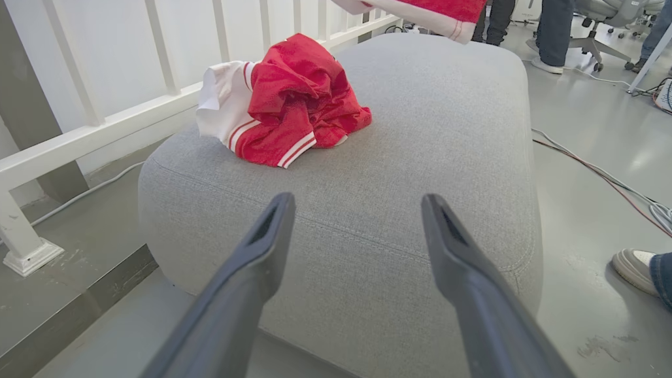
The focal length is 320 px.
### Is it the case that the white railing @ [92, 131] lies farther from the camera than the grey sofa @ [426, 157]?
Yes.

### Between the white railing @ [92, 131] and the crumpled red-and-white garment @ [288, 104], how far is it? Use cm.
It's about 48.7 cm.

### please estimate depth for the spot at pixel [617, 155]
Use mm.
Roughly 1229 mm from the viewpoint.

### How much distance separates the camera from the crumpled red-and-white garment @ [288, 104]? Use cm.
Around 37.6 cm.

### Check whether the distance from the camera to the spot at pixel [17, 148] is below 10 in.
No.

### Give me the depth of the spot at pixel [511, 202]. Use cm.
It's about 36.9 cm away.

